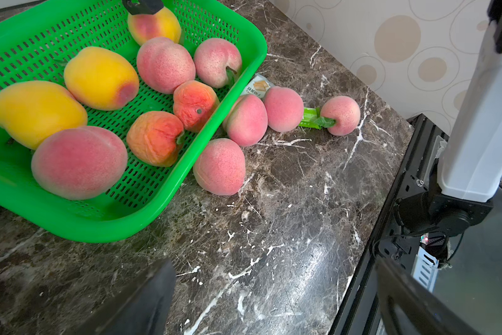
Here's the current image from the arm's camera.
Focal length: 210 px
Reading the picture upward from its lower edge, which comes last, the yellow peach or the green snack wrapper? The yellow peach.
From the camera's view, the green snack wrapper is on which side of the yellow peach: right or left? Right.
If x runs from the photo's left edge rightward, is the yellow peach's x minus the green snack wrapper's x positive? No.
